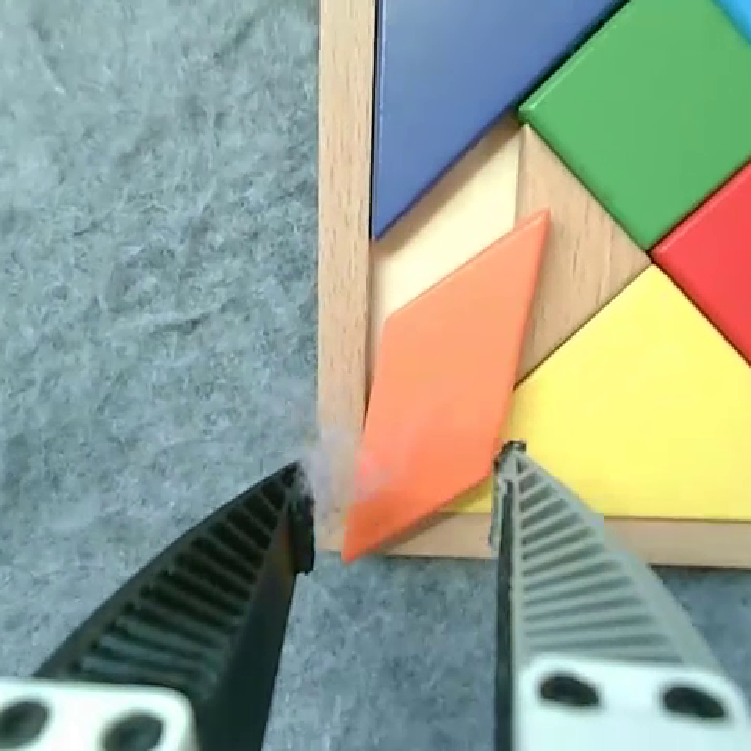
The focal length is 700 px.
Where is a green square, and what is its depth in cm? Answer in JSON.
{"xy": [659, 104], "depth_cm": 12.5}
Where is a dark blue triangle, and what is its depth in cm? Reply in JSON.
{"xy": [465, 80], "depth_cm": 12.9}
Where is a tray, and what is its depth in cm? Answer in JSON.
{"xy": [343, 188], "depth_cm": 13.4}
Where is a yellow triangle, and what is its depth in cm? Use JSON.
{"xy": [651, 437], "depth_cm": 13.6}
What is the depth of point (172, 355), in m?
0.150
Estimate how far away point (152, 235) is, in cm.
14.6
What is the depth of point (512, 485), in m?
0.116
